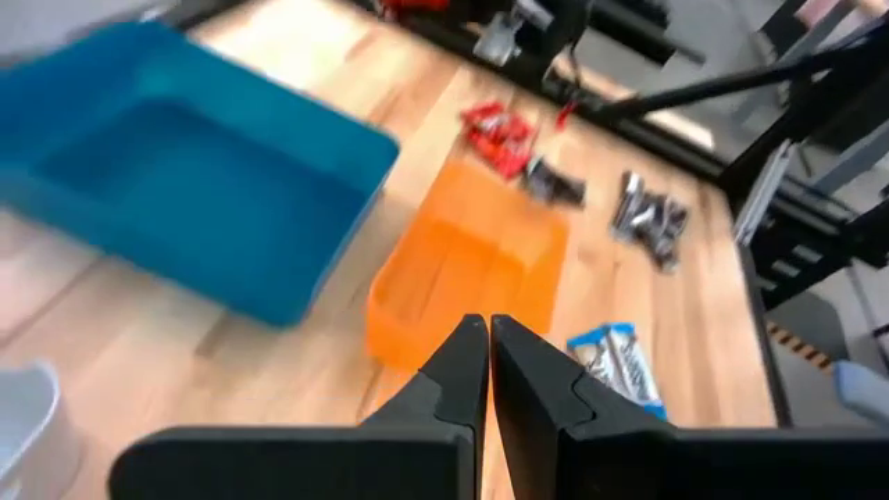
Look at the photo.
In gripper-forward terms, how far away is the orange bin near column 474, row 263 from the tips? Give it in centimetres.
30.3
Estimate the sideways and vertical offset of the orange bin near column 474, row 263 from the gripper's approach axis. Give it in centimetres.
1.3 right, 9.9 down
